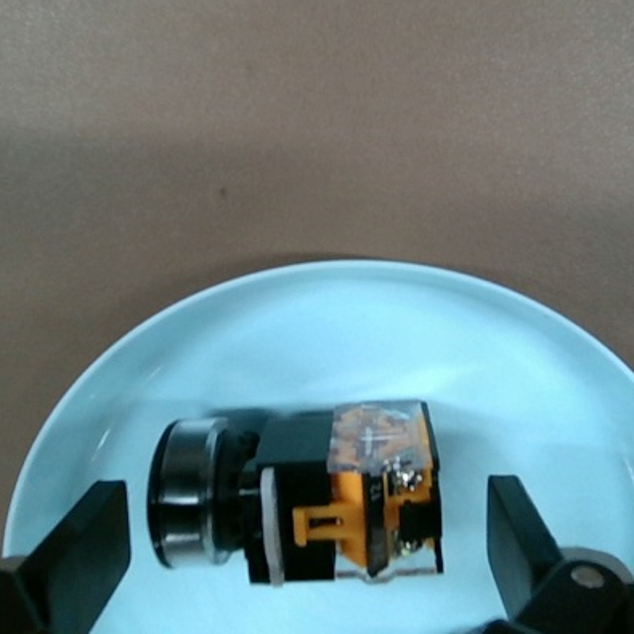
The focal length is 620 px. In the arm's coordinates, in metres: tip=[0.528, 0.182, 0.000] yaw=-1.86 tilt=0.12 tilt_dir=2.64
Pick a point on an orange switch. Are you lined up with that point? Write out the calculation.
Orange switch: pixel (345, 511)
Going straight down, the gripper lands at: (310, 490)
Gap right in the image: about 0.011 m
Gap up in the image: about 0.012 m (measured parallel to the ground, though from here the point appears below the landing spot)
Image right, in the arm's axes = (cos(yaw), sin(yaw)) = (cos(-1.86), sin(-1.86)) = (-0.285, -0.958)
Image up, in the arm's axes = (-sin(yaw), cos(yaw)) = (0.958, -0.285)
Move = gap right * image right + gap up * image up = 0.011 * (-0.285, -0.958) + 0.012 * (0.958, -0.285) = (0.008, -0.014) m
Goal = tip + move = (0.528, 0.182) + (0.008, -0.014) = (0.536, 0.168) m
Length of the move = sqrt(0.008^2 + (-0.014)^2) = 0.016 m
Lined up (within 0.02 m)? 0.016 < 0.02, so yes
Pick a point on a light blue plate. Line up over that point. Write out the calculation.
Light blue plate: pixel (540, 377)
Going straight down, the gripper lands at: (310, 490)
Gap right in the image: about 0.061 m
Gap up in the image: about 0.029 m
Image right, in the arm's axes = (cos(yaw), sin(yaw)) = (cos(-1.86), sin(-1.86)) = (-0.285, -0.958)
Image up, in the arm's axes = (-sin(yaw), cos(yaw)) = (0.958, -0.285)
Move = gap right * image right + gap up * image up = 0.061 * (-0.285, -0.958) + 0.029 * (0.958, -0.285) = (0.010, -0.067) m
Goal = tip + move = (0.528, 0.182) + (0.010, -0.067) = (0.538, 0.115) m
Length of the move = sqrt(0.010^2 + (-0.067)^2) = 0.068 m
Lined up before the move (within 0.02 m)? 0.068 >= 0.02, so no
